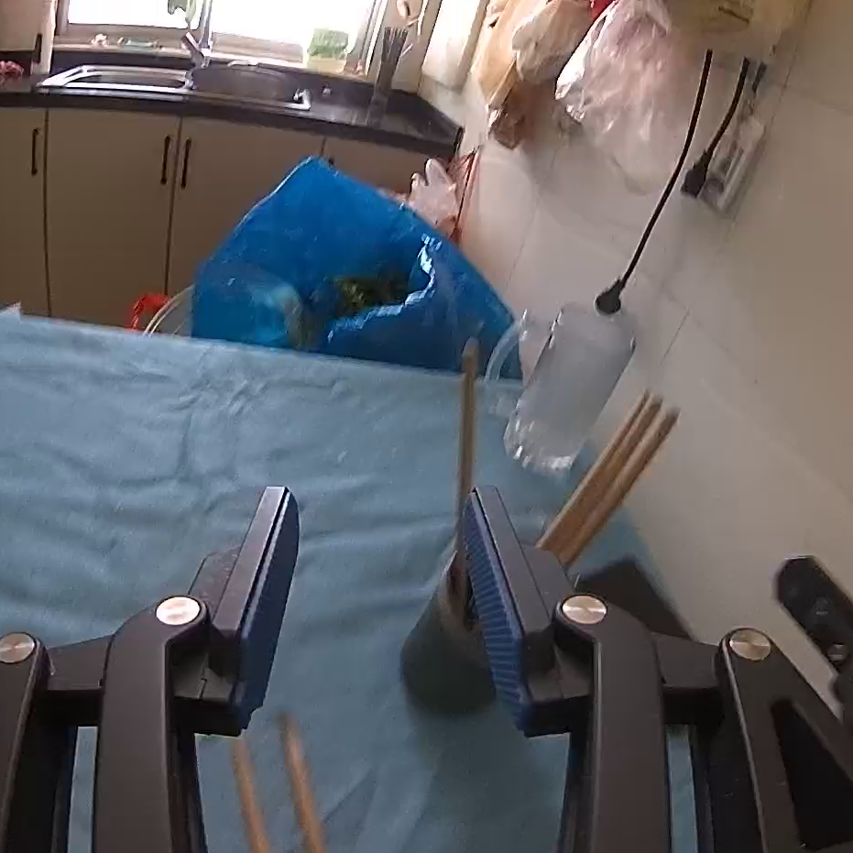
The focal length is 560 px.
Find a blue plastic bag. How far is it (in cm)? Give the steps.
Pixel: (323, 225)
Opposite edges: (222, 243), (483, 278)
Apparent size = sqrt((483 - 222)^2 + (278 - 243)^2) = 263 px
Real size: about 38.2 cm
Depth = focal length * real size / apparent size = 560 * 38.2 / 263 = 81.3 cm
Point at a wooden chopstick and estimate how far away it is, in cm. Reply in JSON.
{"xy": [293, 751], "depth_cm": 26.4}
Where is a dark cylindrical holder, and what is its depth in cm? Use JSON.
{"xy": [445, 664], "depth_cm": 28.3}
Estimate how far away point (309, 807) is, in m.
0.24
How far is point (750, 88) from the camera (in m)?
0.49
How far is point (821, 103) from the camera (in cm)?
39.7
